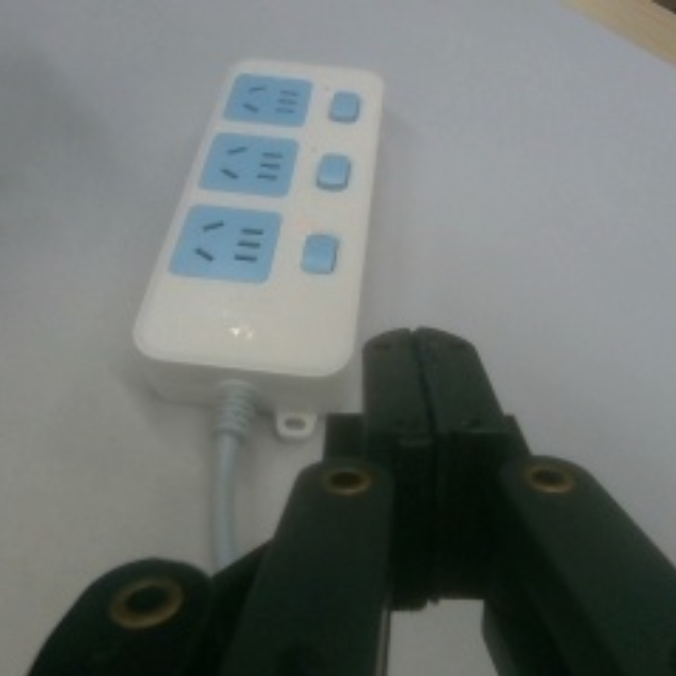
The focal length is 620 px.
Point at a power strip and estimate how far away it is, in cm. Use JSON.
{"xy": [247, 318], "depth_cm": 19.8}
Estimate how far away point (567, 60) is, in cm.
34.4
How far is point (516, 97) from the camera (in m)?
0.32
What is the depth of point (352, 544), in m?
0.06
